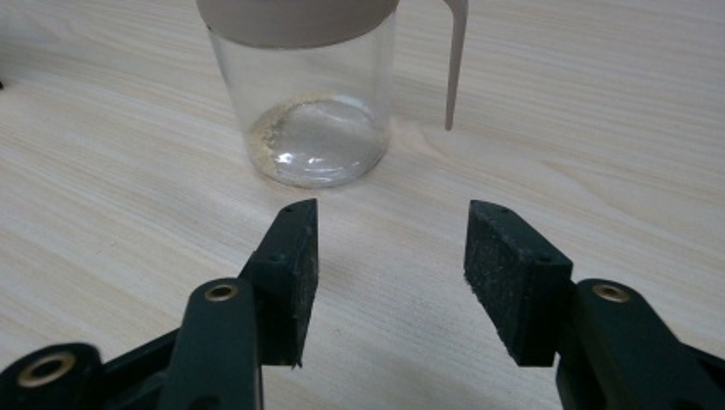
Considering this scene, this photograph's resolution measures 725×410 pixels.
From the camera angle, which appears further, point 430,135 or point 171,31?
point 171,31

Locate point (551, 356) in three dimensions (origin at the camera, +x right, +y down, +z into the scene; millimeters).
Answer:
(39, 31, 76)

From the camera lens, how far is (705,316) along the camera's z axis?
0.149m

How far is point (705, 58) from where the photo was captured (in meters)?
0.265

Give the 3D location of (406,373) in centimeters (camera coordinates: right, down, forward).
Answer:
(1.6, 6.2, 13.6)

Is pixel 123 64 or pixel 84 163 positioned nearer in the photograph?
pixel 84 163

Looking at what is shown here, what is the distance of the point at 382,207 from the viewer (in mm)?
184

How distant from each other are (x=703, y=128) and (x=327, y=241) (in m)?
0.232

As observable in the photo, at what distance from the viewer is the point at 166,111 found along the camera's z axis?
231 mm

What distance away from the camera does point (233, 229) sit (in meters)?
0.176

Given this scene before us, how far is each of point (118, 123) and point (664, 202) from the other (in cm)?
30.6

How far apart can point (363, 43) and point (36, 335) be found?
0.171 meters

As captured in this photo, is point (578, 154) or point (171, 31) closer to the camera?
point (578, 154)

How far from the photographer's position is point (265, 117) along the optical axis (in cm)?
15.9

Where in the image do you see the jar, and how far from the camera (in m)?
[308,94], 0.149 m

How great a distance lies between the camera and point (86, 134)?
219 mm

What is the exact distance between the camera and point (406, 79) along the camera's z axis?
0.823 ft

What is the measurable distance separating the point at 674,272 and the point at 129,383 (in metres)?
0.202
